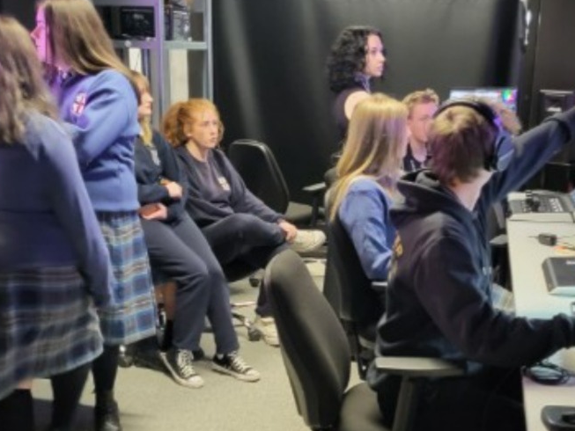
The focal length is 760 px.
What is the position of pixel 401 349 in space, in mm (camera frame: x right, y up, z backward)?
(267, -314, -1764)

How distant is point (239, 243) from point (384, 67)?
6.98 feet

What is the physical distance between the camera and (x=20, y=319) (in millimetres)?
2166

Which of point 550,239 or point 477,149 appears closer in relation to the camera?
point 477,149

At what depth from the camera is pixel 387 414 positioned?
1.82 m

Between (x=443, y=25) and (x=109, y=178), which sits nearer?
(x=109, y=178)

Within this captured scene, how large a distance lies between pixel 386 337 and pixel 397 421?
8.1 inches

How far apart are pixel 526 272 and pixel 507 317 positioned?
0.92 meters

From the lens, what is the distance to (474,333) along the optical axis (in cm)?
157

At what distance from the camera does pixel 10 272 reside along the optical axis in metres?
2.12

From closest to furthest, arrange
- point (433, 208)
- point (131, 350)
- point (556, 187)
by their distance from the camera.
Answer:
point (433, 208)
point (131, 350)
point (556, 187)

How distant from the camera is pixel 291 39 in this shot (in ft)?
17.9

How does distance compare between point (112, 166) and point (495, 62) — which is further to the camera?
point (495, 62)

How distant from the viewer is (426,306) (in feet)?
5.46

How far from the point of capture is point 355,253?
238 centimetres

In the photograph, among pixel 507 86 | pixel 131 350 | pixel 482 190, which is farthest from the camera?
pixel 507 86

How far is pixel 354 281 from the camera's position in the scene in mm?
2364

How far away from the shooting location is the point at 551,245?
283 cm

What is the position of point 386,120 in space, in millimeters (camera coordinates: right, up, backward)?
(343, 330, -2634)

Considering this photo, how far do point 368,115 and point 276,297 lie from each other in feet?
3.71

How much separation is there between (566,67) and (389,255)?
8.43 ft

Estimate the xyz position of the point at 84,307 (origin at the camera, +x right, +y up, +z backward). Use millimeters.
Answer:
(-607, -275, -2295)

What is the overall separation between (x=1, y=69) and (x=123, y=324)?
0.92 m
